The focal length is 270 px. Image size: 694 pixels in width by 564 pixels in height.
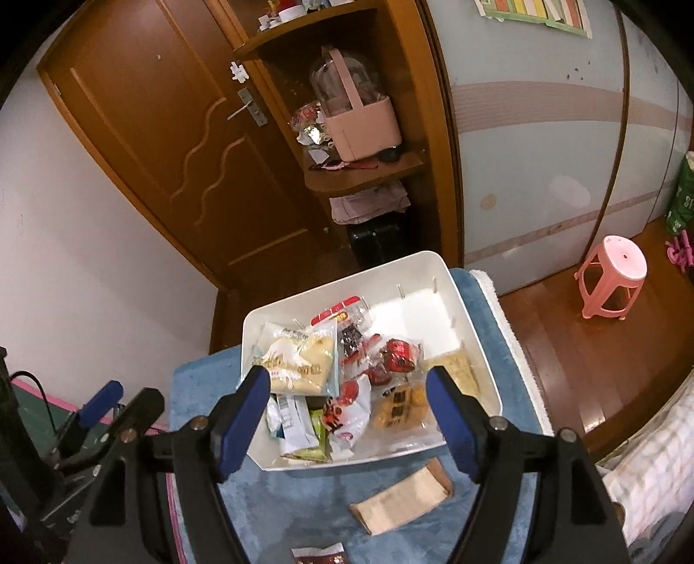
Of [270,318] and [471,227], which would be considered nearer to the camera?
[270,318]

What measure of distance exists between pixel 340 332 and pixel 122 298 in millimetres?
1078

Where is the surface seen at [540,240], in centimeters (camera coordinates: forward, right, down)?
(77.9, 71.8, -21.7)

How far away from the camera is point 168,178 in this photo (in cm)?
96.6

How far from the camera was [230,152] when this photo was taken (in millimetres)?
962

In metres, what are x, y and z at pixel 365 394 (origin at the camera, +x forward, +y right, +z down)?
(0.307, 0.022, 0.116)

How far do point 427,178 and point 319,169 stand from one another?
31.5 centimetres

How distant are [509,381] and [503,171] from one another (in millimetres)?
535

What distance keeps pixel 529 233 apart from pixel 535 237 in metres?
0.058

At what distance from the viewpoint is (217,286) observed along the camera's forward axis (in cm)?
159.8

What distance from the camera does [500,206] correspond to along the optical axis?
63.5 centimetres

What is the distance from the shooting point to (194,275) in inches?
55.41

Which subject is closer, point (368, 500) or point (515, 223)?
point (368, 500)

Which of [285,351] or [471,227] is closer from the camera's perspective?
[285,351]

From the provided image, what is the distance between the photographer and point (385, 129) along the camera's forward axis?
1.892 ft

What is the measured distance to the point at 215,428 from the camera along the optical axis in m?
0.072

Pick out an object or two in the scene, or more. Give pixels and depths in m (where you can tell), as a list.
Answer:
- pale sliding wardrobe door (542, 130): 0.433 m
- bin (469, 331): 0.289 m
- brown paper packet (399, 499): 0.253 m
- dark red packet (319, 558)
- cloth (295, 508): 0.297 m
- pink stool (612, 278)

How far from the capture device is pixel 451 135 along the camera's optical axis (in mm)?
457
